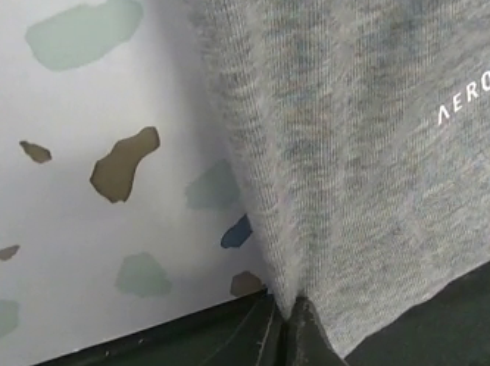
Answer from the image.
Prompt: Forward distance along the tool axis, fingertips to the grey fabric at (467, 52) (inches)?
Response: 1.3

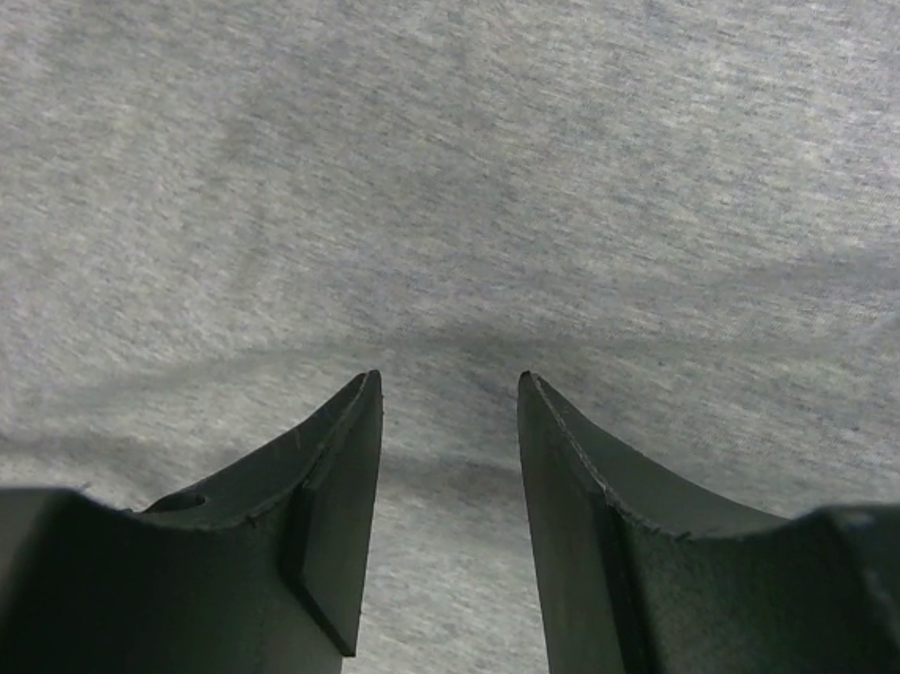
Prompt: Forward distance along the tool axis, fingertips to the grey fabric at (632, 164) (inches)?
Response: 1.9

